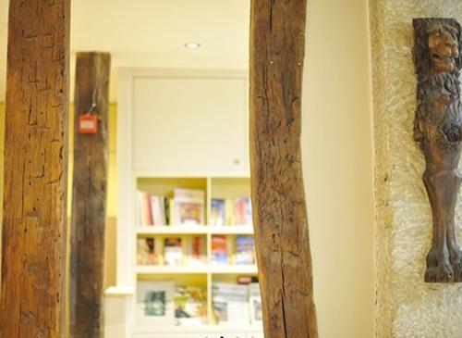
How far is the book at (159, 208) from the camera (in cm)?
383.6
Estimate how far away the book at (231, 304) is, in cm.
389.8
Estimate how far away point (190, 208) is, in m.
3.914
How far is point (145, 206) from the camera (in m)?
3.797
